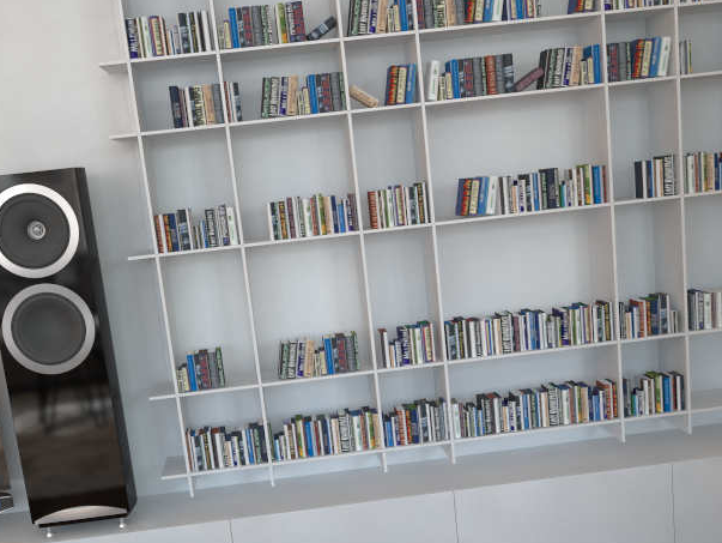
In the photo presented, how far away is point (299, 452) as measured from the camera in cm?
307

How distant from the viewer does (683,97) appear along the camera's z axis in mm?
3303

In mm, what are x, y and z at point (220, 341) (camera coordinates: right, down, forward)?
(-427, 212, 3227)

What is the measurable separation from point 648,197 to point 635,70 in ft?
1.15

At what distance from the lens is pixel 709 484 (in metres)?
3.04

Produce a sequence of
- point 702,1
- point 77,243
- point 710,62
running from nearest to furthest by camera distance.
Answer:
1. point 77,243
2. point 702,1
3. point 710,62

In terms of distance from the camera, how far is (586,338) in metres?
3.12

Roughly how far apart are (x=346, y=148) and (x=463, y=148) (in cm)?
37

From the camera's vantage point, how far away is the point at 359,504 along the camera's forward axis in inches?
116

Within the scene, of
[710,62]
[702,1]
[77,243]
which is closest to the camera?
[77,243]

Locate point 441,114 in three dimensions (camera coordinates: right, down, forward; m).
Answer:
(0.24, -0.46, 3.24)

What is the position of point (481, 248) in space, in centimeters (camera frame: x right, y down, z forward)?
(37, -7, 328)

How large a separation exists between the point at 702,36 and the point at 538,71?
593 millimetres

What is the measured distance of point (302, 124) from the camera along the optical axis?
320 centimetres

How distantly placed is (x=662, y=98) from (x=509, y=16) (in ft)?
1.74

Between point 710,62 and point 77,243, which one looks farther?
point 710,62

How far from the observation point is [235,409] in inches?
128

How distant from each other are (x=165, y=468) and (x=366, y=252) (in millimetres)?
888

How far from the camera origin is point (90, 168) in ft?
10.3

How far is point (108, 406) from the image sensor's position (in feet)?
9.47

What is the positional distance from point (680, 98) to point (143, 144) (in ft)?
5.26

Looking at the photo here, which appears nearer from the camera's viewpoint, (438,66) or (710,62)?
(438,66)
